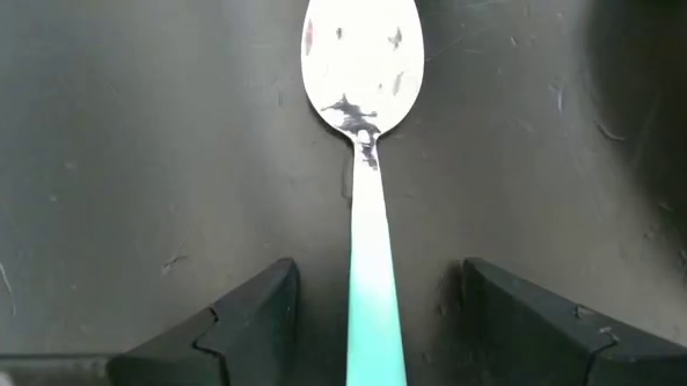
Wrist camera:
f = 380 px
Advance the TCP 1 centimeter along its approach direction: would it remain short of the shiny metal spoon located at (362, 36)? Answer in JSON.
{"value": true}
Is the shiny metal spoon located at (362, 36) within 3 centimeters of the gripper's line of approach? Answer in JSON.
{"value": false}
